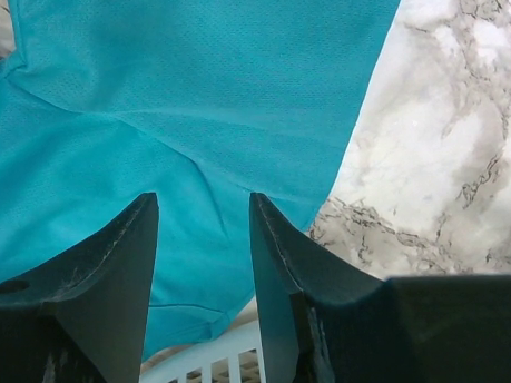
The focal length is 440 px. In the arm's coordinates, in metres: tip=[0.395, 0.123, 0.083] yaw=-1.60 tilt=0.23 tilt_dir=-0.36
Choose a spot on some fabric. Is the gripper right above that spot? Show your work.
Fabric: at (190, 64)
Where the gripper would land: (195, 103)
Offset right in the picture: about -0.002 m
Offset up in the picture: about 0.021 m
Picture right, in the arm's axes = (cos(yaw), sin(yaw)) = (cos(-1.60), sin(-1.60)) = (-0.029, -1.000)
Picture up, in the arm's axes = (-sin(yaw), cos(yaw)) = (1.000, -0.029)
Move = offset right * picture right + offset up * picture up = -0.002 * (-0.029, -1.000) + 0.021 * (1.000, -0.029) = (0.021, 0.001) m
Target = tip + move = (0.395, 0.123) + (0.021, 0.001) = (0.416, 0.124) m
Distance to move = sqrt(0.021^2 + 0.001^2) = 0.021 m
Lined up (within 0.02 m)? 0.021 >= 0.02, so no
